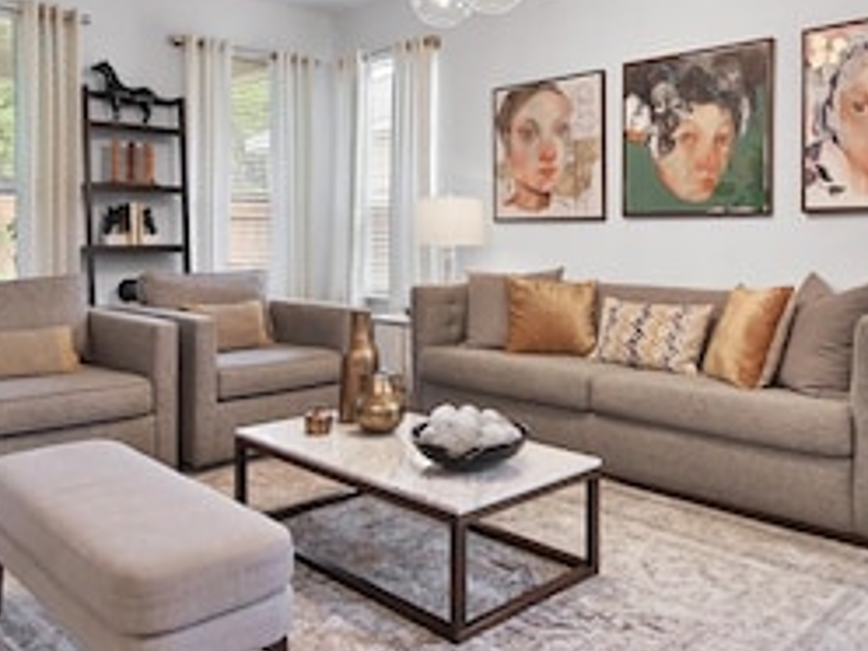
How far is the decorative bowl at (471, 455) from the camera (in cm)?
234.2
